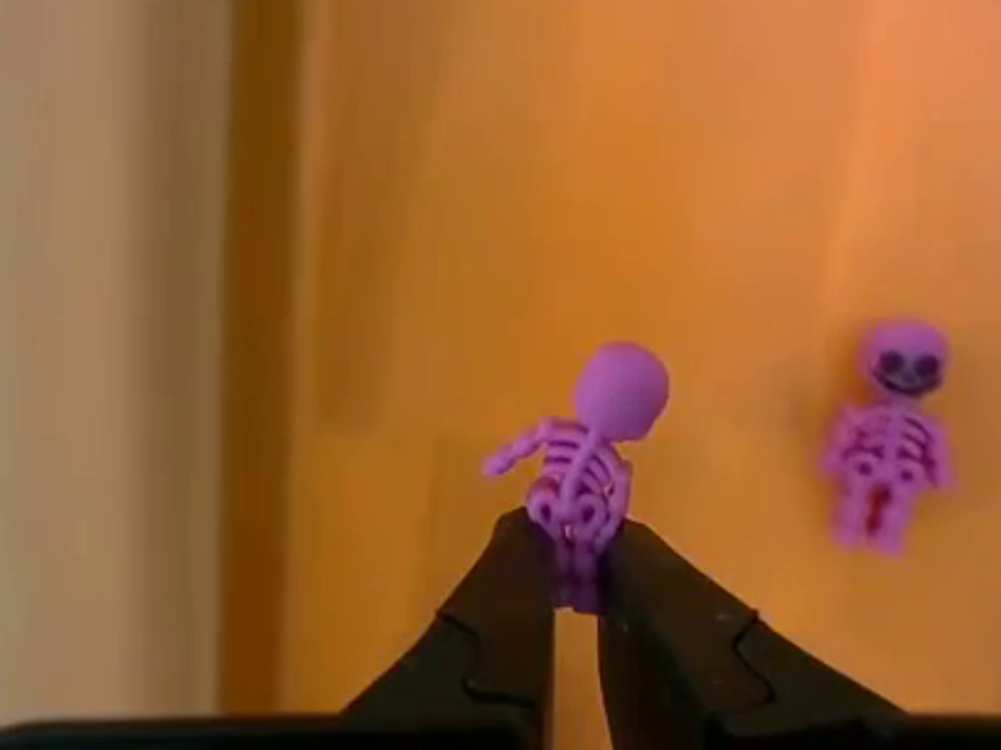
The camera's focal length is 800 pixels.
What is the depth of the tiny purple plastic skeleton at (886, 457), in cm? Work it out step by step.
Physical size ≈ 3.4 cm
Edges: (884, 323), (889, 552)
Size in the image = √((889 - 884)² + (552 - 323)²) = 229 px
Depth = focal length · physical size / size in the image = 800 · 3.4 / 229 = 11.9 cm
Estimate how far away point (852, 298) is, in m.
0.12
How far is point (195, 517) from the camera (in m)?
0.14
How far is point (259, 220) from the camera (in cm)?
14.1
